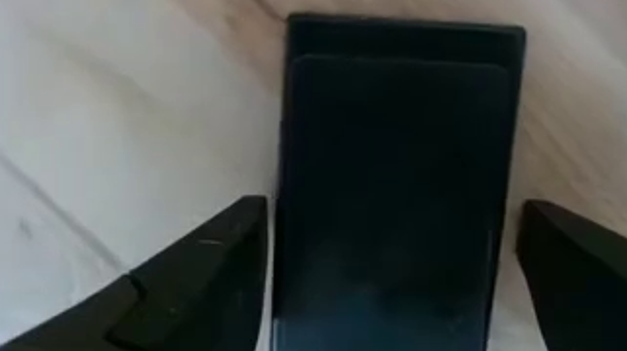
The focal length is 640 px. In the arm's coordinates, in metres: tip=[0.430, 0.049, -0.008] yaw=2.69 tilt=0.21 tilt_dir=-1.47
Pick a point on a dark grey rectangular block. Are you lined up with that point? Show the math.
Dark grey rectangular block: pixel (393, 221)
Going straight down, the gripper lands at: (397, 222)
Offset right in the picture ~ -0.001 m
Offset up in the picture ~ 0.002 m
Picture right, in the arm's axes = (cos(yaw), sin(yaw)) = (cos(2.69), sin(2.69)) = (-0.900, 0.436)
Picture up, in the arm's axes = (-sin(yaw), cos(yaw)) = (-0.436, -0.900)
Move = offset right * picture right + offset up * picture up = -0.001 * (-0.900, 0.436) + 0.002 * (-0.436, -0.900) = (0.000, -0.002) m
New position = tip + move = (0.430, 0.049) + (0.000, -0.002) = (0.430, 0.047) m
Length of the move = sqrt(0.000**2 + (-0.002)**2) = 0.002 m
Lined up (within 0.02 m)? 0.002 < 0.02, so yes
